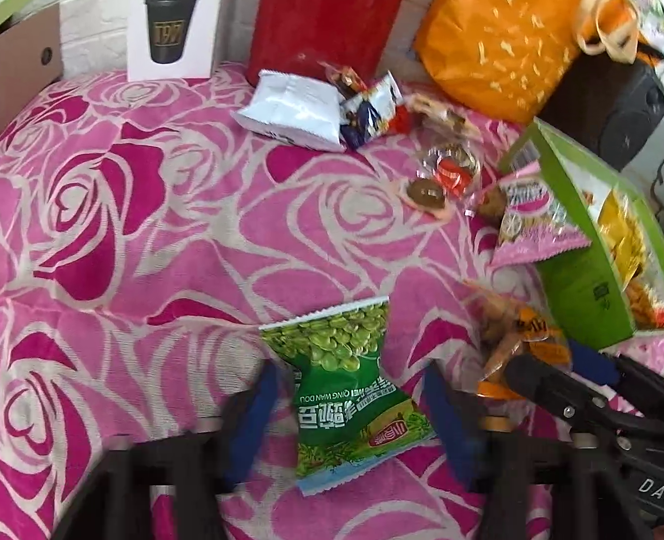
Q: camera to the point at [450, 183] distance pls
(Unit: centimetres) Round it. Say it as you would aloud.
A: twenty-two centimetres
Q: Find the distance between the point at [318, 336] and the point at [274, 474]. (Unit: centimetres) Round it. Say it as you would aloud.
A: six centimetres
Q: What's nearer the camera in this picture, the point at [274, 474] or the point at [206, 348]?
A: the point at [274, 474]
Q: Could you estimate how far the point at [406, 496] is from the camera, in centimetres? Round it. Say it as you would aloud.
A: eleven centimetres
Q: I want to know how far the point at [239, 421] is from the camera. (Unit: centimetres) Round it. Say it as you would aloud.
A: eight centimetres
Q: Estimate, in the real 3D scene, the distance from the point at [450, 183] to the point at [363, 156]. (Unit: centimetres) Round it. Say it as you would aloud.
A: seven centimetres
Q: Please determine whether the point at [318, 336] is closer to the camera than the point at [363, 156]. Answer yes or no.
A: yes
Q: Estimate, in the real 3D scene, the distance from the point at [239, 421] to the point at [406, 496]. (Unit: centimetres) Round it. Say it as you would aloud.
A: nine centimetres
